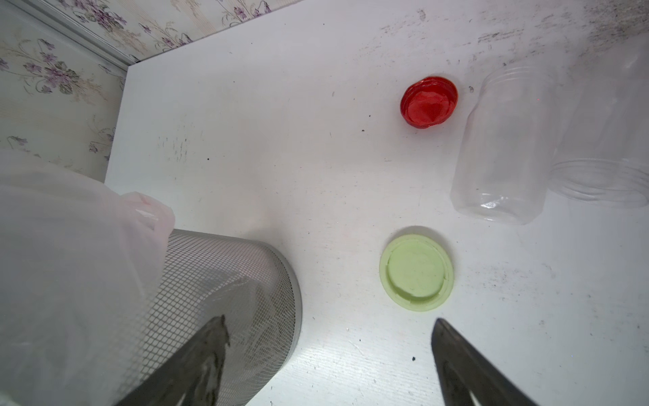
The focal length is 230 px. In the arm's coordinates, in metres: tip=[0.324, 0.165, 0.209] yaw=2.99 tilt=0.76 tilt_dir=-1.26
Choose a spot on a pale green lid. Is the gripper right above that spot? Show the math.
Pale green lid: pixel (416, 272)
Where the gripper would land: (391, 281)
Offset right in the image ≈ 0.028 m
Offset up in the image ≈ 0.009 m
Image right, in the arm's axes = (cos(yaw), sin(yaw)) = (cos(2.99), sin(2.99)) = (-0.989, 0.151)
Image up, in the arm's axes = (-sin(yaw), cos(yaw)) = (-0.151, -0.989)
Move = offset right · image right + offset up · image up = 0.028 · (-0.989, 0.151) + 0.009 · (-0.151, -0.989) = (-0.029, -0.005) m
New position = tip + move = (0.324, 0.165) + (-0.029, -0.005) = (0.295, 0.160) m
Length of the move = √((-0.029)² + (-0.005)²) = 0.029 m
Lined up (within 0.02 m)? 0.029 ≥ 0.02, so no
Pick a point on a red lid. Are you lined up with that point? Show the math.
Red lid: pixel (429, 102)
Where the gripper would land: (391, 281)
Offset right in the image ≈ 0.056 m
Offset up in the image ≈ 0.207 m
Image right, in the arm's axes = (cos(yaw), sin(yaw)) = (cos(2.99), sin(2.99)) = (-0.989, 0.151)
Image up, in the arm's axes = (-sin(yaw), cos(yaw)) = (-0.151, -0.989)
Move = offset right · image right + offset up · image up = 0.056 · (-0.989, 0.151) + 0.207 · (-0.151, -0.989) = (-0.087, -0.196) m
New position = tip + move = (0.324, 0.165) + (-0.087, -0.196) = (0.237, -0.031) m
Length of the move = √((-0.087)² + (-0.196)²) = 0.214 m
Lined up (within 0.02 m)? 0.214 ≥ 0.02, so no
